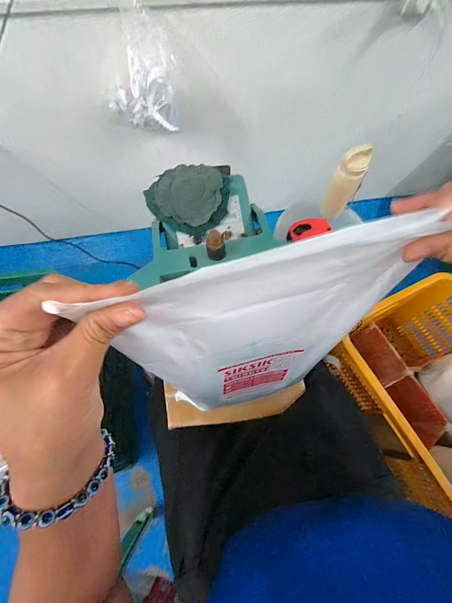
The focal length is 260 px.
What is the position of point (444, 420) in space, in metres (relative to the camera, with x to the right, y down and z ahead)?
(0.533, 0.292, 0.632)

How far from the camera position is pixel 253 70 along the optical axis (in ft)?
3.077

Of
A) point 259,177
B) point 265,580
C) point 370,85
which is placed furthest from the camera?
point 259,177

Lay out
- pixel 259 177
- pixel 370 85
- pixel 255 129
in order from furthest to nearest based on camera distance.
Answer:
pixel 259 177, pixel 255 129, pixel 370 85

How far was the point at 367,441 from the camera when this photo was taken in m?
0.463

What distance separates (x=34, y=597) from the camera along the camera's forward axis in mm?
186

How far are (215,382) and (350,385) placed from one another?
1.617 ft

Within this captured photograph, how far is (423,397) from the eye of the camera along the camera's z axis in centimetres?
66.3

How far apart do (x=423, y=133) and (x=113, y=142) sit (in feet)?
3.910

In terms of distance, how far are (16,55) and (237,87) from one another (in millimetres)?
656

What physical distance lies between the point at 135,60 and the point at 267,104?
1.745 ft

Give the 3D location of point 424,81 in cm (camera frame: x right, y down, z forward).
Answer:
(68.3, -75.6, 91.3)

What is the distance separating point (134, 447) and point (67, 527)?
2.982ft

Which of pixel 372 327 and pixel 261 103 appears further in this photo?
pixel 261 103

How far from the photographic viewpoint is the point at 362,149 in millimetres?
609

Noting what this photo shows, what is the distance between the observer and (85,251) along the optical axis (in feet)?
4.209

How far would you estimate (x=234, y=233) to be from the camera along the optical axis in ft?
1.706

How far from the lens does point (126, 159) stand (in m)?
1.107

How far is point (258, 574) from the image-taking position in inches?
8.53

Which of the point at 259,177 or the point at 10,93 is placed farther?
the point at 259,177

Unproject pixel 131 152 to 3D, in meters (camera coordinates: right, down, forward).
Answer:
(-0.379, -0.598, 1.088)

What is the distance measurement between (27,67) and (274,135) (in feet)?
2.726

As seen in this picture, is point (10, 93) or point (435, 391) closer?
point (435, 391)
